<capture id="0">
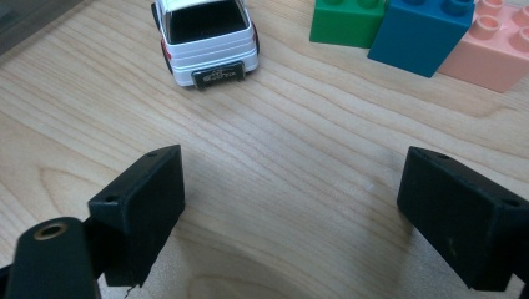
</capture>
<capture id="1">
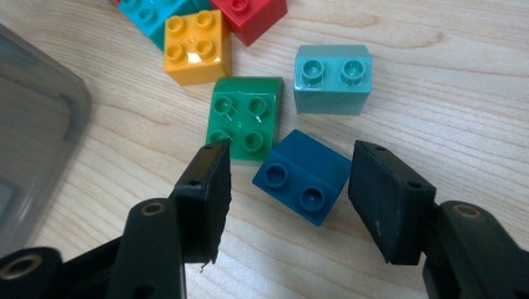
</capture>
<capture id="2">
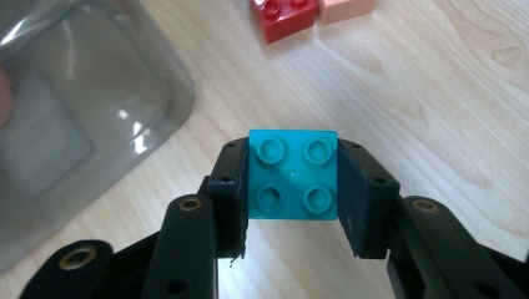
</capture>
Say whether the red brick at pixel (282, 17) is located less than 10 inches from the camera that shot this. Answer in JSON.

{"result": true}

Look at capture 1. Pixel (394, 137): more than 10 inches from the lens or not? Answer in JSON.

{"result": false}

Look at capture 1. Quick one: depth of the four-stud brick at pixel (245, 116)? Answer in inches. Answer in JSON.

{"result_in": 4.9}

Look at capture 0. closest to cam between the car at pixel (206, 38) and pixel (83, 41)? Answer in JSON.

{"result": "car at pixel (206, 38)"}

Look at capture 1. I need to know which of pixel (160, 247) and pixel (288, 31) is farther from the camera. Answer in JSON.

{"result": "pixel (288, 31)"}

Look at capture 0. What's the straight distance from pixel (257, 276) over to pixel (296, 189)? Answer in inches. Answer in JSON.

{"result_in": 1.3}

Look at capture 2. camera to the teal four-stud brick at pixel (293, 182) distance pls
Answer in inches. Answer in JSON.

{"result_in": 4.1}

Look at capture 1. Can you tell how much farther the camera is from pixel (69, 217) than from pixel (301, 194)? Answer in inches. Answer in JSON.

{"result_in": 1.8}

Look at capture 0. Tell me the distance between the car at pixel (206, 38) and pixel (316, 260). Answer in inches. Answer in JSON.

{"result_in": 3.7}

